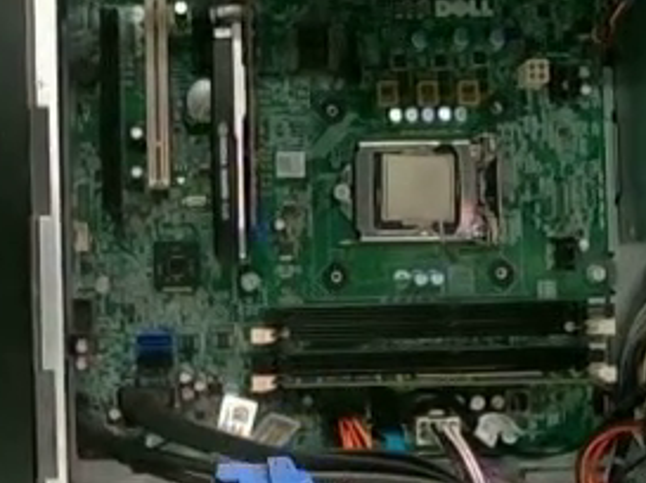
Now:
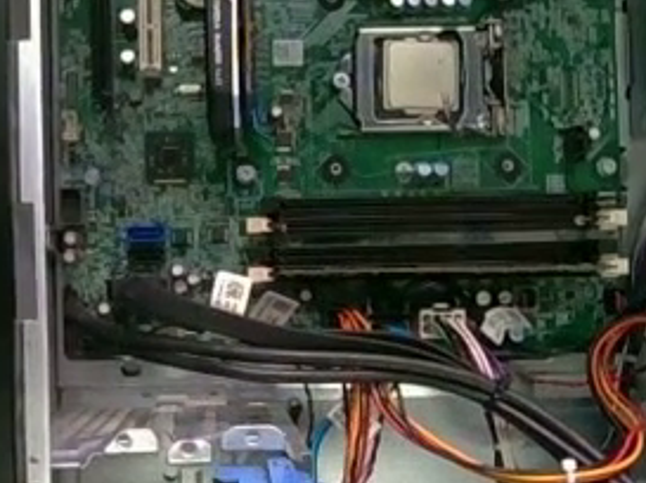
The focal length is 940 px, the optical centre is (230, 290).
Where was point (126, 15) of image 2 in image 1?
[135, 130]
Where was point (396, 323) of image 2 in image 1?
[394, 430]
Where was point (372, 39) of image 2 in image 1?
[372, 152]
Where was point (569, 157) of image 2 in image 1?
[560, 264]
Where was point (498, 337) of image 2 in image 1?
[491, 440]
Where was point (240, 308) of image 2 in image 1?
[245, 431]
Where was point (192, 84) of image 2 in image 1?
[199, 195]
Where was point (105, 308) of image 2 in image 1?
[115, 414]
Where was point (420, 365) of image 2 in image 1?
out of view
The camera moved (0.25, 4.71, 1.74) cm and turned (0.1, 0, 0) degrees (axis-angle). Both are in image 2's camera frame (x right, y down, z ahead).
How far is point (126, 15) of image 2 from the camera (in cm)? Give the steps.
Same point in image 1: (135, 130)
Lens distortion: small
Corrected for the turn = (135, 130) rotated by (-0.1, 0, 0) degrees = (135, 132)
Shift in y = 132 - 15 = 117 px
Pixels from centre = 132 - 290 = -158 px
Depth = (focal length * move down - pixels from centre * move ahead) / shift = (940 * 4.71 - (-158) * 1.74) / 117 = (4427.4 - (-274.92)) / 117 = 4702.32 / 117 = 40.2 cm
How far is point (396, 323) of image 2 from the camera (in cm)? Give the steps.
Same point in image 1: (394, 430)
Lens distortion: small
Corrected for the turn = (394, 430) rotated by (-0.1, 0, 0) degrees = (394, 432)
Shift in y = 432 - 323 = 109 px
Pixels from centre = 432 - 290 = 142 px
Depth = (focal length * move down - pixels from centre * move ahead) / shift = (940 * 4.71 - 142 * 1.74) / 109 = (4427.4 - 247.08) / 109 = 4180.32 / 109 = 38.4 cm
